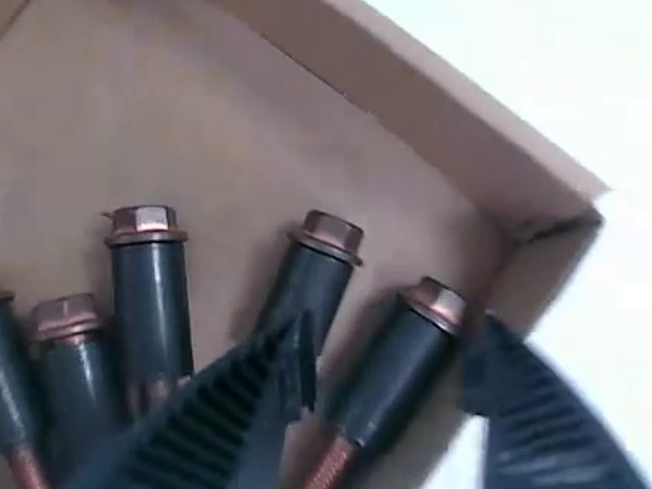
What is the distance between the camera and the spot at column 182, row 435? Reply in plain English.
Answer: 9.4 centimetres.
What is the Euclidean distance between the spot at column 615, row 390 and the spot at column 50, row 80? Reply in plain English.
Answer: roughly 18.3 centimetres
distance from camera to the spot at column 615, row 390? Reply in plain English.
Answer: 19.2 centimetres or so.
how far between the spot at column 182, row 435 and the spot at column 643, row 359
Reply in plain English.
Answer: Around 14.9 centimetres, point to point.
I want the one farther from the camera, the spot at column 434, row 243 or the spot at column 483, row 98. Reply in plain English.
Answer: The spot at column 434, row 243 is more distant.
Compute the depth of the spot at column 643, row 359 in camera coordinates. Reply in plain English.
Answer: I'd say 19.3 centimetres.
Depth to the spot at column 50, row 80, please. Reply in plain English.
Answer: It's roughly 19.0 centimetres from the lens.
